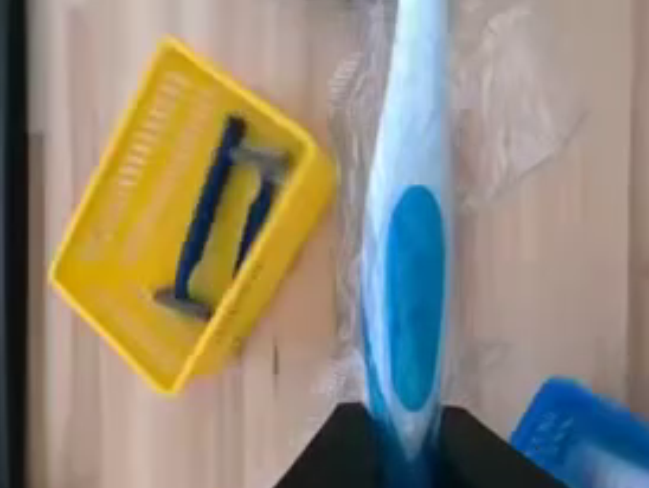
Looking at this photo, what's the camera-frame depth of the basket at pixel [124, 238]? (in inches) Roughly 17.5 in.
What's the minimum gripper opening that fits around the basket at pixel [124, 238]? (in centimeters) About 11.4 cm, judging by the image.
